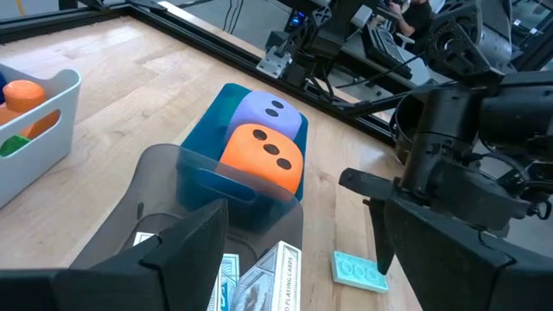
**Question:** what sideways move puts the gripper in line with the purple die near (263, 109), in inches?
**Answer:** 1.1 inches to the left.

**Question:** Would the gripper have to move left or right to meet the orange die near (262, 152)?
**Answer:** Left.

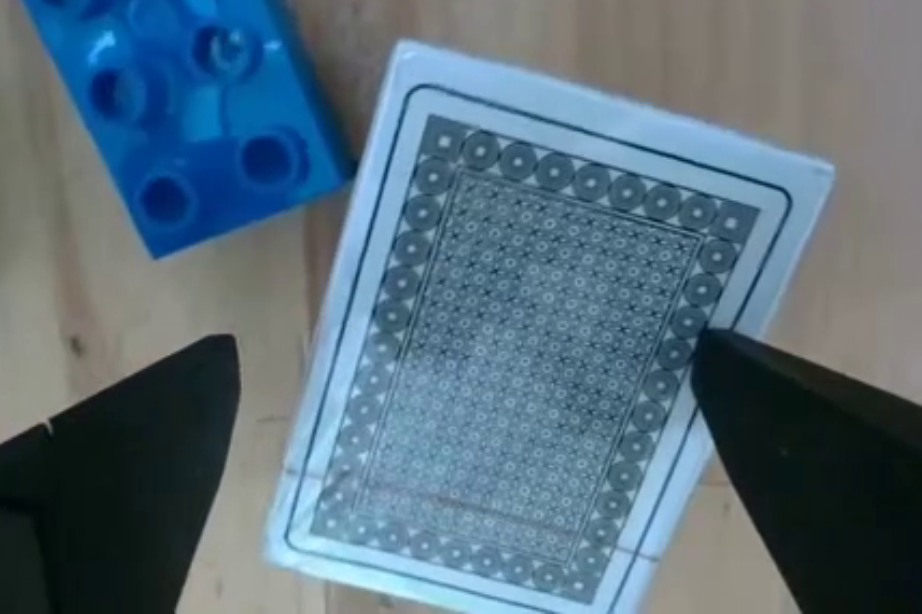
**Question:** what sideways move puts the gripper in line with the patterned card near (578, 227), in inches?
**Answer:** 0.6 inches to the right.

